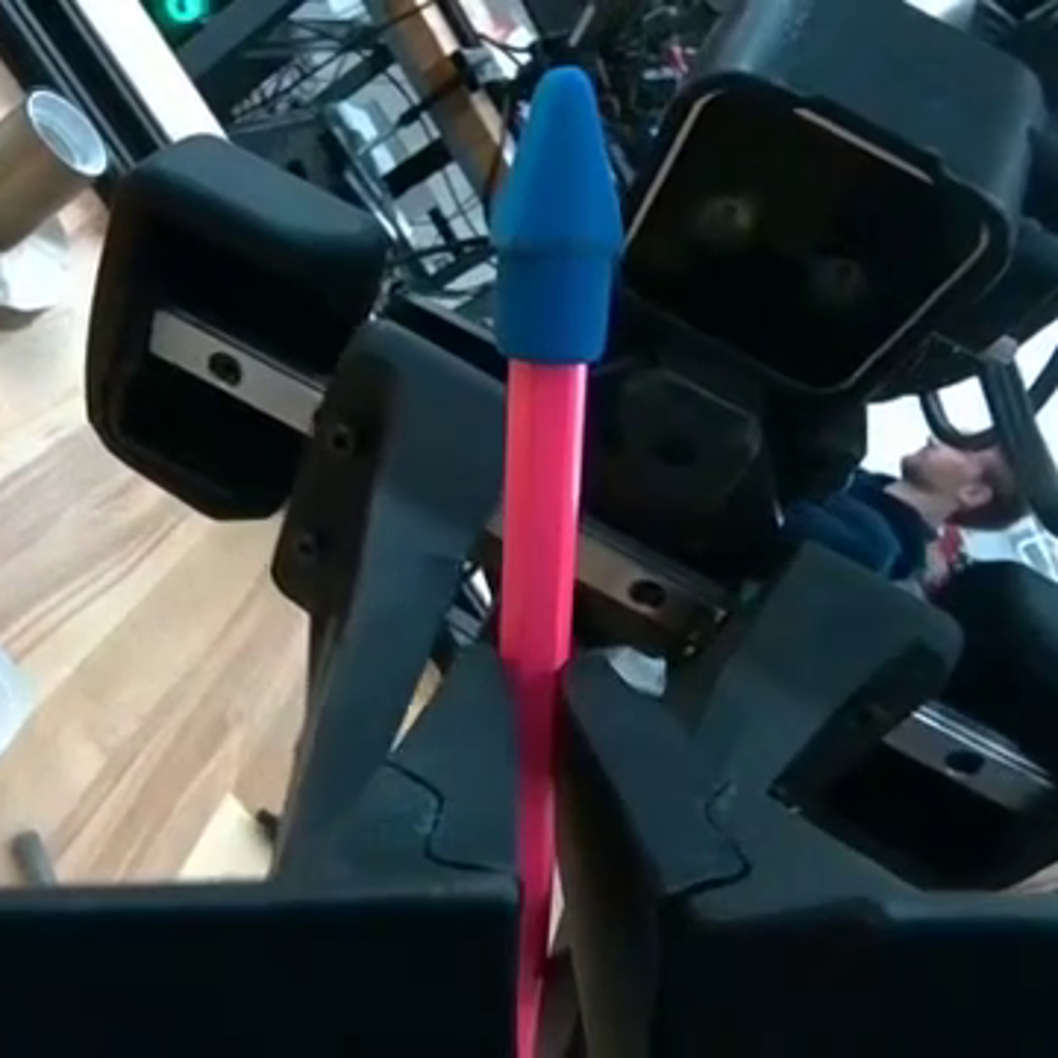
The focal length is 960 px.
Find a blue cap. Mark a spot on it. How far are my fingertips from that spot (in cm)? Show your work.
Where the fingertips would meet: at (550, 705), depth ≈ 11.0 cm
Blue cap: at (556, 224), depth ≈ 8.3 cm
Ahead = object depth − fingertip depth = 8.3 − 11.0 = -2.7 cm
Right of the fingertips ≈ -0.2 cm
Down from the fingertips ≈ -4.6 cm
Distance = √(ahead² + right² + down²) = √((-2.7)² + (-0.2)² + (-4.6)²) = 5.3 cm
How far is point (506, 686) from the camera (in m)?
0.10
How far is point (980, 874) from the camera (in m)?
0.17
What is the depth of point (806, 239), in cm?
13.8
